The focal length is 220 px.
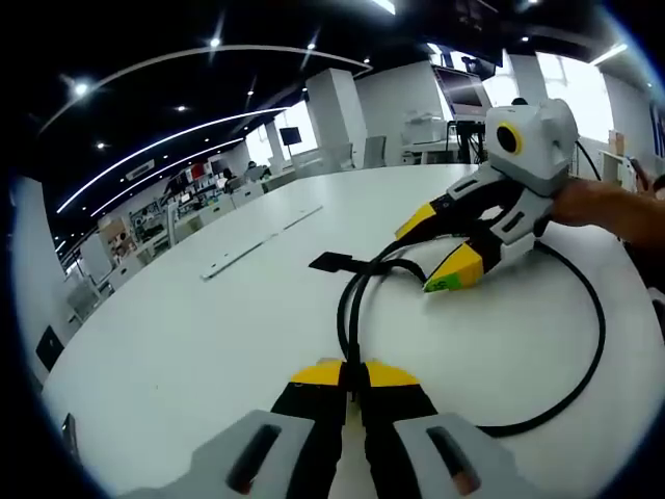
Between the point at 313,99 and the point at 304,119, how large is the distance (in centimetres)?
134.1

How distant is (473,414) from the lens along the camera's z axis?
0.079 meters

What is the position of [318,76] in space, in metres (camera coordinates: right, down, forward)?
(-0.631, -3.493, 3.154)

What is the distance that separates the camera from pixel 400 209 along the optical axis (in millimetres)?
355

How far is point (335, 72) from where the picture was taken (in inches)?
119.15

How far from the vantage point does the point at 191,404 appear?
0.108 metres

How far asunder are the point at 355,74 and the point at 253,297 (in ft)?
16.695

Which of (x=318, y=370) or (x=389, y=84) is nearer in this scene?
(x=318, y=370)

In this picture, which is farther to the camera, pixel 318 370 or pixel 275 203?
pixel 275 203

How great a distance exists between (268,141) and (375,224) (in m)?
6.816

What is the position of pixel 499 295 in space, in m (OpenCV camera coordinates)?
(0.118, 0.031, 0.144)

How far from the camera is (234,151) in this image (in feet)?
18.449

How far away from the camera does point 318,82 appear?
3.225m

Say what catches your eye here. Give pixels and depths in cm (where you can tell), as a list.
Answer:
- black charging cable (602, 343)
- white desk (209, 322): 20.0 cm

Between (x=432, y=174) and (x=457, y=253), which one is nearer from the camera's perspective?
(x=457, y=253)

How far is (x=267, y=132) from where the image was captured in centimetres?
555.3

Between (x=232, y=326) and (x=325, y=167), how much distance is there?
237.3 cm

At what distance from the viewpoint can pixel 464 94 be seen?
0.585m
